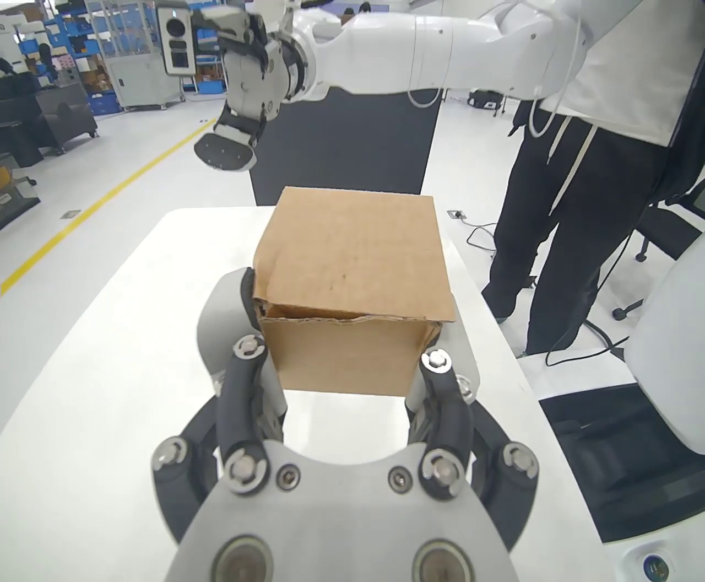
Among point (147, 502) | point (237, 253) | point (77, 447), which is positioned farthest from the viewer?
point (237, 253)

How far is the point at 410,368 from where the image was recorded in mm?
118

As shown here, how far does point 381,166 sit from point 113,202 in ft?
7.411

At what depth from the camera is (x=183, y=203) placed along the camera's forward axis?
6.683 feet

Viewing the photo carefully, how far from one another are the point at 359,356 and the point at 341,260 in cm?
4.1

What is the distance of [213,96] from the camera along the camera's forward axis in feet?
17.574

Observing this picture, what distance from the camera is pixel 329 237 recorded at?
11.8 centimetres

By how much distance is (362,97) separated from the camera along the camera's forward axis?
897 millimetres

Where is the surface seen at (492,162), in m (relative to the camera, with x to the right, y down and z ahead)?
(1.672, -1.484, 2.884)

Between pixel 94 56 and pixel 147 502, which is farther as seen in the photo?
pixel 94 56

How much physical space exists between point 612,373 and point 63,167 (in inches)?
183.01

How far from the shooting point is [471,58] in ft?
1.042

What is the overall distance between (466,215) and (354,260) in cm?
220.5

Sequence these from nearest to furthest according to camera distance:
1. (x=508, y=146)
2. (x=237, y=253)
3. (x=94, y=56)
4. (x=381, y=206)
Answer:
(x=381, y=206), (x=237, y=253), (x=508, y=146), (x=94, y=56)

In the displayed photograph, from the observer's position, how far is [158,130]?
353.5 cm

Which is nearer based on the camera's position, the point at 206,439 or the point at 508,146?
the point at 206,439

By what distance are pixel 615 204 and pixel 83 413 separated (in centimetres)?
101.9

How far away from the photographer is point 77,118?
3051mm

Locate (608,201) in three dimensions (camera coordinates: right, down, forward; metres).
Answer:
(0.616, -0.218, 0.570)

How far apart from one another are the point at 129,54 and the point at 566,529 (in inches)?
271.21

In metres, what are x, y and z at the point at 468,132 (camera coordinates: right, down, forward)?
(1.843, -2.403, 3.790)

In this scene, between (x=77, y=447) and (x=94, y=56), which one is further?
(x=94, y=56)

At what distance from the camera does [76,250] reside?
1.579 metres
